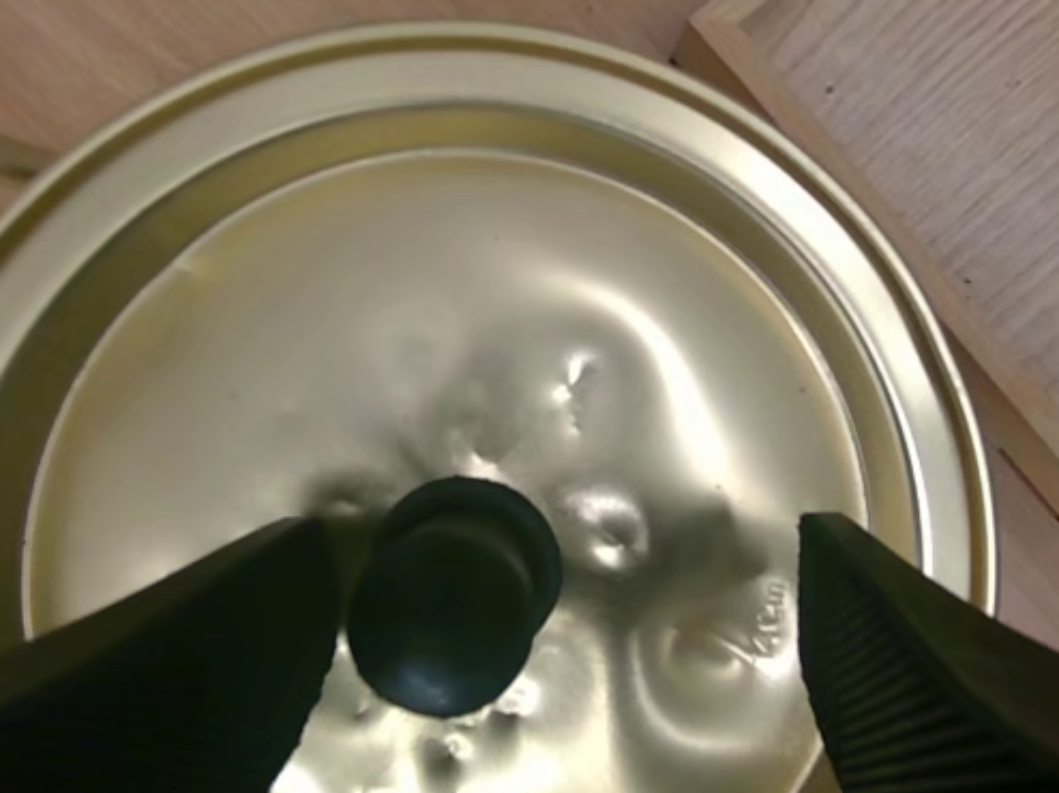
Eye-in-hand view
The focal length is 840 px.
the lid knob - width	2.3 cm
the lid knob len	3.3 cm
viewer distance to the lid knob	10.0 cm
